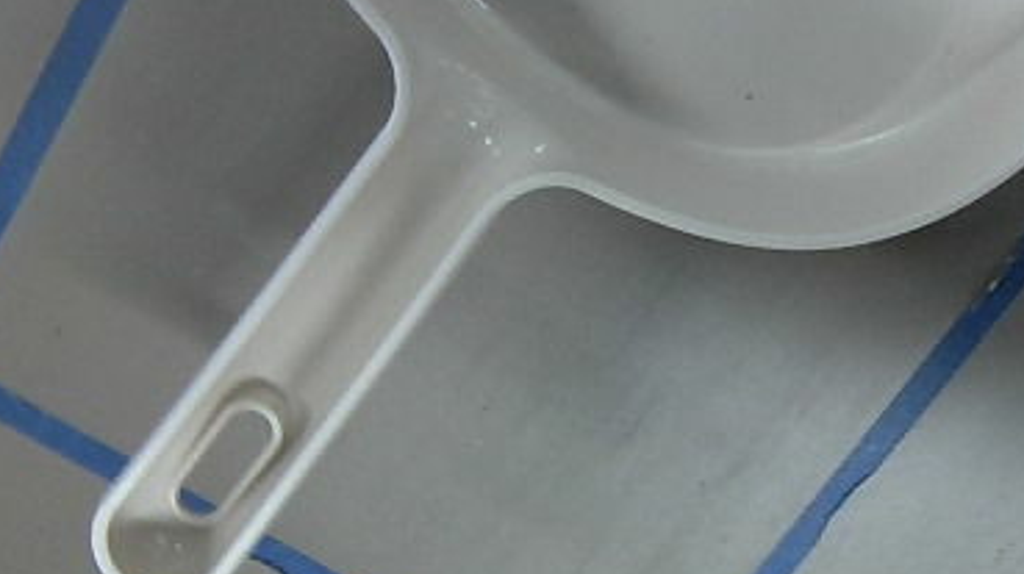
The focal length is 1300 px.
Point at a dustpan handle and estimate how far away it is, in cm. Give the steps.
Pixel: (339, 306)
Endpoints: (252, 305), (365, 390)
Size in pixels = √((365 − 252)² + (390 − 305)²) = 141 px
Physical size ≈ 3.1 cm
Depth = focal length × physical size ÷ size in pixels = 1300 × 3.1 ÷ 141 = 28.6 cm
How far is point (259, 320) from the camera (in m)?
0.29
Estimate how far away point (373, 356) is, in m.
0.29
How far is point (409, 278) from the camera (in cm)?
29.4
